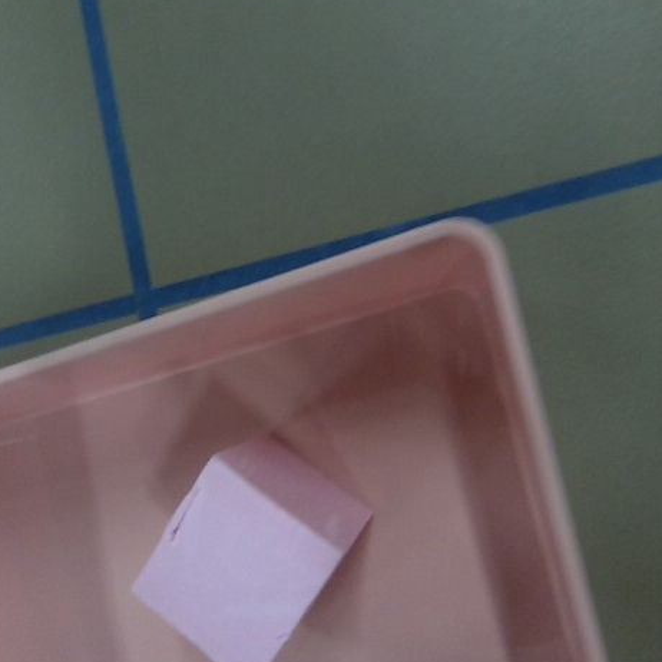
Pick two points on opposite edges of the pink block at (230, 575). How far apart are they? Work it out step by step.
Actual size ≈ 8.7 cm
Opposite edges: (188, 638), (306, 464)
Size in the image = √((306 - 188)² + (638 - 464)²) = 210 px
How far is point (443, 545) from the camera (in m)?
0.291
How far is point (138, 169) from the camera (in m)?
0.328
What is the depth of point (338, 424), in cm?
30.2
